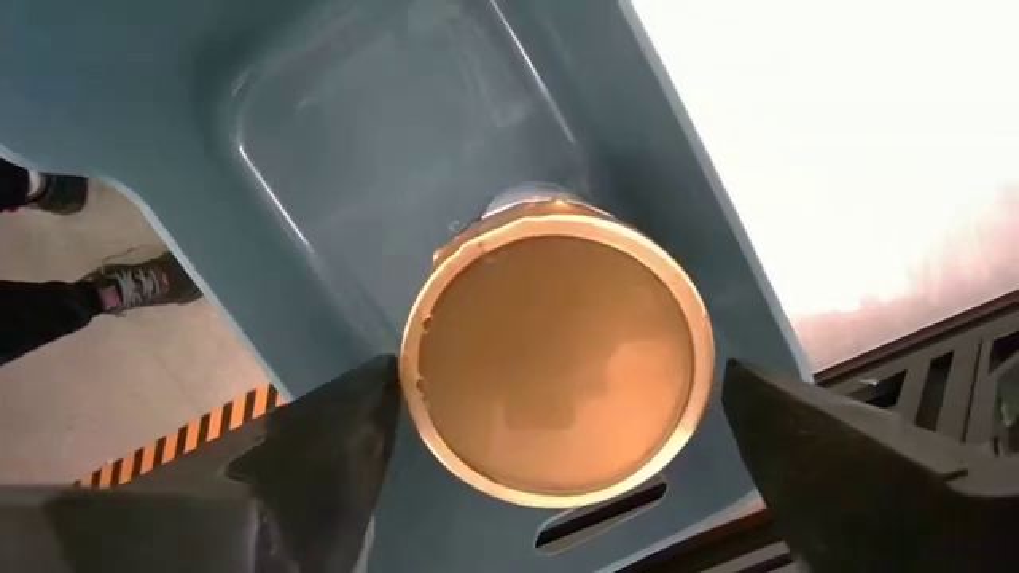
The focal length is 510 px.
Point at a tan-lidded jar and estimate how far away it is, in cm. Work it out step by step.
Position in the image: (553, 365)
Opposite edges: (421, 291), (696, 428)
Size in pixels = sqrt((696 - 421)^2 + (428 - 291)^2) = 307 px
Actual size: about 6.0 cm
Distance from the camera = focal length * actual size / size in pixels = 510 * 6.0 / 307 = 10.0 cm
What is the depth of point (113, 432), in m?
1.045
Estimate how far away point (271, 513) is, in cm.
6.0
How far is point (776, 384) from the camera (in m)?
0.091
